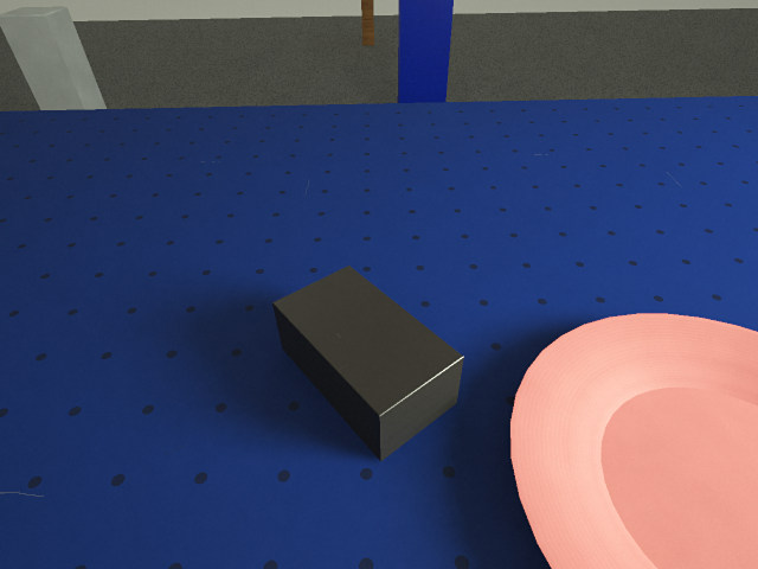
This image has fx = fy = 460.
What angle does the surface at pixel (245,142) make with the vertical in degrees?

90 degrees.

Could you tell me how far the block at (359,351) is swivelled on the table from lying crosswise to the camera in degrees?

51 degrees.

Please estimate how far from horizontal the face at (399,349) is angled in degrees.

0 degrees.

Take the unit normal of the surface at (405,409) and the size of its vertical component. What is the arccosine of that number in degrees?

90 degrees.

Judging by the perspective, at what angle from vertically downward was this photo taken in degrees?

50 degrees.

